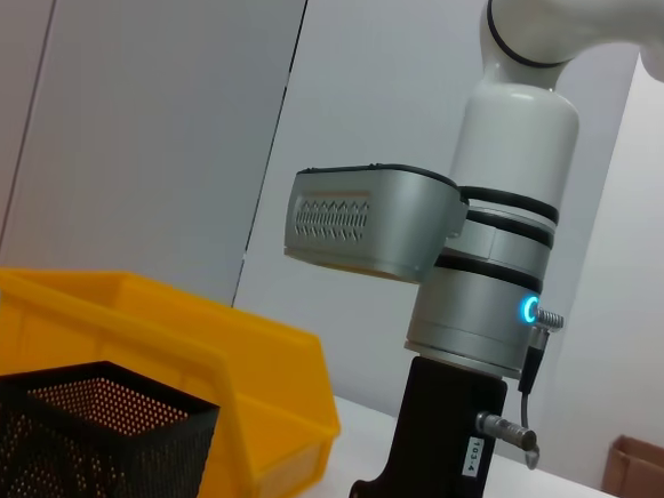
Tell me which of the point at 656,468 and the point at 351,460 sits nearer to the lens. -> It's the point at 351,460.
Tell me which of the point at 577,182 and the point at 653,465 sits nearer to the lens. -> It's the point at 577,182.
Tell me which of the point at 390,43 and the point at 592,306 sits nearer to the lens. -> It's the point at 390,43.
